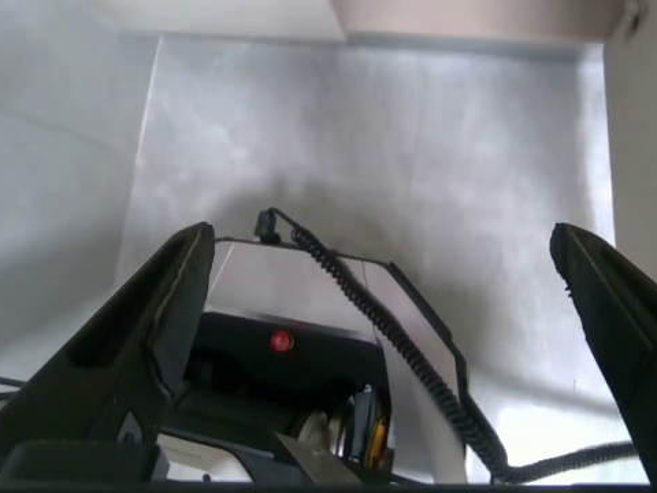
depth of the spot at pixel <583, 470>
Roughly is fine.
About 67 centimetres.

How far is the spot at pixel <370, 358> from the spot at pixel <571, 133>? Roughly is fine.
About 51 centimetres.

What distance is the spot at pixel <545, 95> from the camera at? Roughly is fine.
About 73 centimetres.

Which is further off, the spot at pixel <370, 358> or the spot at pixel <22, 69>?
The spot at pixel <22, 69>.

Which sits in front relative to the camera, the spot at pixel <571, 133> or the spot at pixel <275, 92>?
The spot at pixel <571, 133>.

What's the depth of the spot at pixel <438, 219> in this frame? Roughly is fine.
About 77 centimetres.

